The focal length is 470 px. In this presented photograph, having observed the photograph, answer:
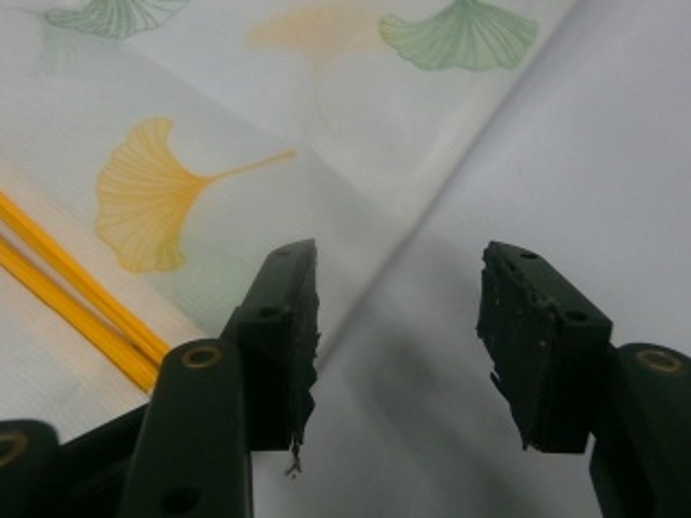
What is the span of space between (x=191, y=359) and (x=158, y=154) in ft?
0.347

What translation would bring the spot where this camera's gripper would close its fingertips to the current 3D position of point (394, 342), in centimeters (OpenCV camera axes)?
(0.3, 1.7, 2.0)

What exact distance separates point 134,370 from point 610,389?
11.4 centimetres

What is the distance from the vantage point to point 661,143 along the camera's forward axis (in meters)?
0.158

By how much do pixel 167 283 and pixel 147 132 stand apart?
0.056m

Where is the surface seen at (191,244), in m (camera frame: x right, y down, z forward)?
(-0.047, -0.004, 0.143)

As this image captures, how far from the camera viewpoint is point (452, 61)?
17.1 centimetres

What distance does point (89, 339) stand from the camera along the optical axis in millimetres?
131

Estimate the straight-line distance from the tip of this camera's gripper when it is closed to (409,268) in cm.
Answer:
2.9

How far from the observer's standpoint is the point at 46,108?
16.2cm

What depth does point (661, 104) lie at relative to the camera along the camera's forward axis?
0.540 feet

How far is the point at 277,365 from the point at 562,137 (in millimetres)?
134

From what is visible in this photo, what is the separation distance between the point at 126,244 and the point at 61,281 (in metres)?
0.021

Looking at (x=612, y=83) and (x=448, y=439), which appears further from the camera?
(x=612, y=83)

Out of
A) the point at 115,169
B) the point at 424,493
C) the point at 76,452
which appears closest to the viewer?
the point at 76,452

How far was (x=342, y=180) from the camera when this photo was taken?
5.99 inches

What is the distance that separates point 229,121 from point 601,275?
129mm

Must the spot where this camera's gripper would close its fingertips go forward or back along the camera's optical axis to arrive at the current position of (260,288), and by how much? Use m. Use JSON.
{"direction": "back", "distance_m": 0.030}

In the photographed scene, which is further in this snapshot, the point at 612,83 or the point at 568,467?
the point at 612,83

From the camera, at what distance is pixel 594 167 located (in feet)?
0.506

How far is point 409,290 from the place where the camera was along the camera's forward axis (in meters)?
0.138

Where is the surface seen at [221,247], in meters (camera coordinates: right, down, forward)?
(-0.037, -0.004, 0.143)

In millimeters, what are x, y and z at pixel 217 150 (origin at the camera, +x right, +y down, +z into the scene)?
(-43, -36, 156)

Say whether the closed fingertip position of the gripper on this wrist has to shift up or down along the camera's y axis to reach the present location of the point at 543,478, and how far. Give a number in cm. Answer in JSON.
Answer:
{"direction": "down", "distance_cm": 4.9}

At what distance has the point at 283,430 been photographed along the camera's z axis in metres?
0.076

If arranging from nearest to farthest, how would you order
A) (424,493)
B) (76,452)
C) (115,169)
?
1. (76,452)
2. (424,493)
3. (115,169)

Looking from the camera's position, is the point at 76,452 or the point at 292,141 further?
the point at 292,141
